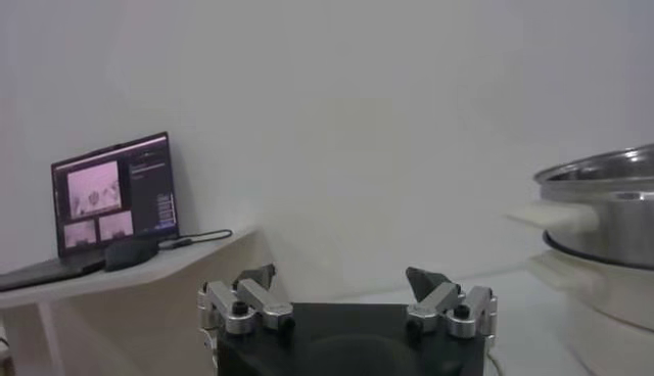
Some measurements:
From the viewpoint of this photo, the spot at pixel (190, 335) is 863 millimetres away.
From the viewpoint of this photo, the spot at pixel (366, 27) is 717 millimetres away.
From the viewpoint of this photo, the spot at pixel (204, 29) is 799 millimetres away.
From the viewpoint of this photo, the spot at pixel (409, 301) is 652 millimetres away.
From the viewpoint of this photo, the spot at pixel (419, 73) is 700 millimetres away.
From the viewpoint of this photo, the spot at pixel (634, 111) is 610 millimetres away.
